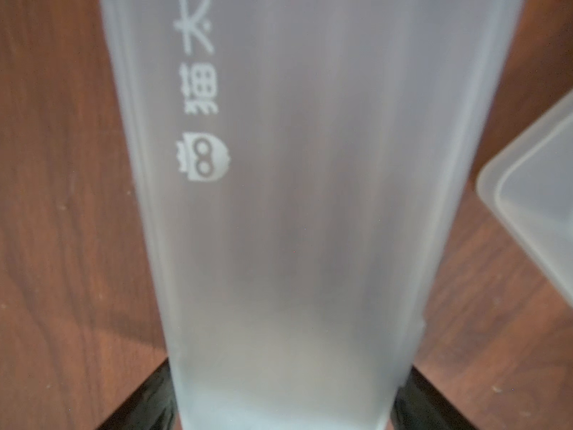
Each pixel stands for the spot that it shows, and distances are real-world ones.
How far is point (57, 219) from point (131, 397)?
2.73 inches

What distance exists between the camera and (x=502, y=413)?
0.110 m

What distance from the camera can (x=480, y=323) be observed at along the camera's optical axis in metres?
0.093

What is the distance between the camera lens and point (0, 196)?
91mm

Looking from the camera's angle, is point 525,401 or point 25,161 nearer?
point 25,161

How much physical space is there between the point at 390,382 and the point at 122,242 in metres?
0.108

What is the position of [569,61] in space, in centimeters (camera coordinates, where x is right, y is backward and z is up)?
(7.3, -6.3, 3.7)

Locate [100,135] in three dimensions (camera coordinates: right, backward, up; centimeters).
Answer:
(-6.2, -8.0, 2.5)

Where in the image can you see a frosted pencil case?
(300, 223)

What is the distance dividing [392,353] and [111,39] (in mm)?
122

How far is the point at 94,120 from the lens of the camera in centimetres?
7.9

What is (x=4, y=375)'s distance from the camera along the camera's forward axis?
132mm

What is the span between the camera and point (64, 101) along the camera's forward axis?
0.254 feet

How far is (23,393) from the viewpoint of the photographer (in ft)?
0.450

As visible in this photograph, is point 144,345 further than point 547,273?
Yes

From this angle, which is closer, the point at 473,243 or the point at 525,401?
the point at 473,243

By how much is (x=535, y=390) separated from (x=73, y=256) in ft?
0.665

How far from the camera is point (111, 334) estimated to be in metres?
0.113
